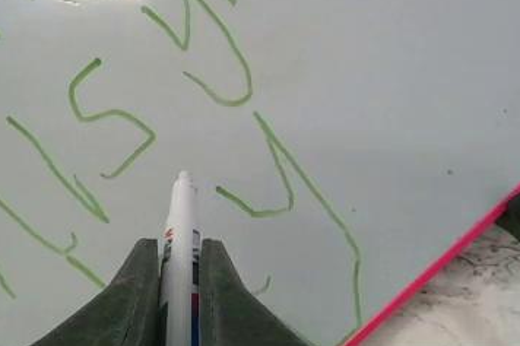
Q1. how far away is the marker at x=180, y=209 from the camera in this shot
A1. about 16.4 cm

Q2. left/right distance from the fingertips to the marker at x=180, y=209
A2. 0.2 cm left

